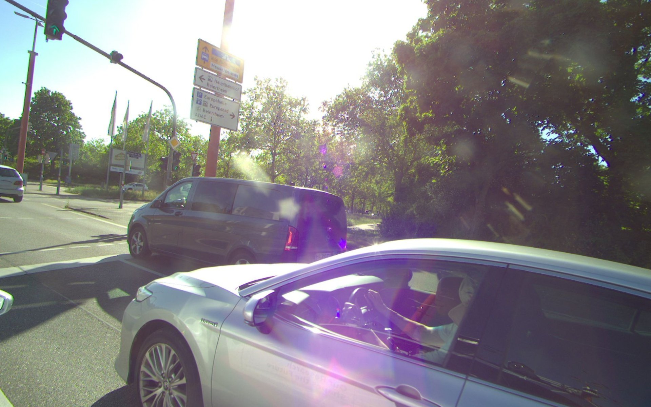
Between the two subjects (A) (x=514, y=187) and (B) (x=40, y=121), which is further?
(B) (x=40, y=121)

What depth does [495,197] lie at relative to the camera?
17228 mm

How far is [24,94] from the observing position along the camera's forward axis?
2517 cm

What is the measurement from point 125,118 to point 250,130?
555 inches

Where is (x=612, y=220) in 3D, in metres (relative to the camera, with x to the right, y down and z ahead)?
(11.46, 0.31, 13.41)

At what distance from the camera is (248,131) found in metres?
36.1

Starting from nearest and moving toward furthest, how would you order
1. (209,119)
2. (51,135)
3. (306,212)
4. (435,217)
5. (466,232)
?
1. (306,212)
2. (209,119)
3. (466,232)
4. (435,217)
5. (51,135)

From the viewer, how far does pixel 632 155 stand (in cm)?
930

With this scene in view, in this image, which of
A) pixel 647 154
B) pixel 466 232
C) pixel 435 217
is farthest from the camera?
pixel 435 217

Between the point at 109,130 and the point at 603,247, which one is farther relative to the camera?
the point at 109,130

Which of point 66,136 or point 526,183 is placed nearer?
point 526,183

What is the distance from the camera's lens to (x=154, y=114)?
39015 millimetres

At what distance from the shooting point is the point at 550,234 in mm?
12418

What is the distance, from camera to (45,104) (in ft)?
173

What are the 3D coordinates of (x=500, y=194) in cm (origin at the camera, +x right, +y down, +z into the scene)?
(889, -89, 1710)

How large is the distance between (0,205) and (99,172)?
2161 inches

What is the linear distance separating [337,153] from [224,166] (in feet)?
91.5

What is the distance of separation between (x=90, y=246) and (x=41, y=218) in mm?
5936

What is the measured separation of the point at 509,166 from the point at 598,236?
12.1 feet

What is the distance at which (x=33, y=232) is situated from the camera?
352 inches

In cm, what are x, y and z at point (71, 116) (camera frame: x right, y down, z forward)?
(-4226, -1529, 5538)

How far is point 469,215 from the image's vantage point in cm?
1544

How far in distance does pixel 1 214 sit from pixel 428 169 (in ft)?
54.9
